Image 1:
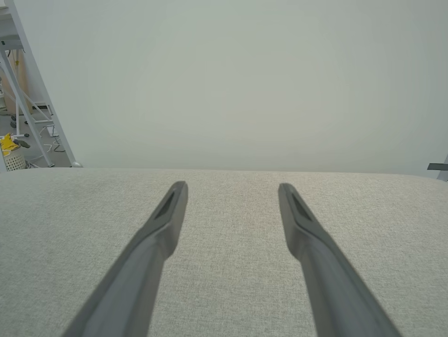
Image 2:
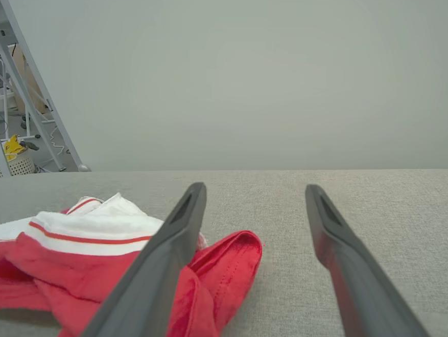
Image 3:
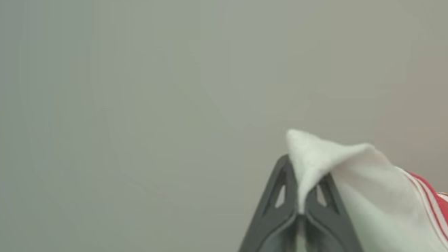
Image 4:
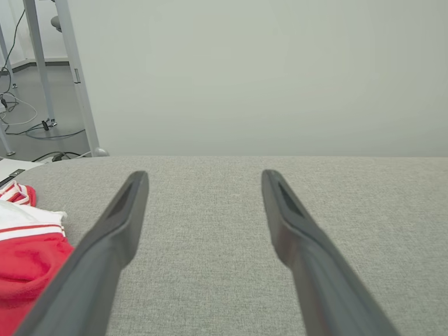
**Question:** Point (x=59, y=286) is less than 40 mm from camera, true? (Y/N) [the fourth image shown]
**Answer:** N

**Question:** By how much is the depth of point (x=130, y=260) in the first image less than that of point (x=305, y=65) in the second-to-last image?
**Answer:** 215 mm

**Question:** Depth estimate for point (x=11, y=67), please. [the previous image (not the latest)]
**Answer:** 294 mm

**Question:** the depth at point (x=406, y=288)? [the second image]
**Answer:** 190 mm

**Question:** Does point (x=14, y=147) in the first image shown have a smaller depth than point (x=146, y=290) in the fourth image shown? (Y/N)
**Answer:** N

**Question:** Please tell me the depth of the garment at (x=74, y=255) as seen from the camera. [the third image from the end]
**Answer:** 204 mm

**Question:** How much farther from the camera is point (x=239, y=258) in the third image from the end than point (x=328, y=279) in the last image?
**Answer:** 125 mm

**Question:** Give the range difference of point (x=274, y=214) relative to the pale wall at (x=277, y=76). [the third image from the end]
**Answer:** -226 mm

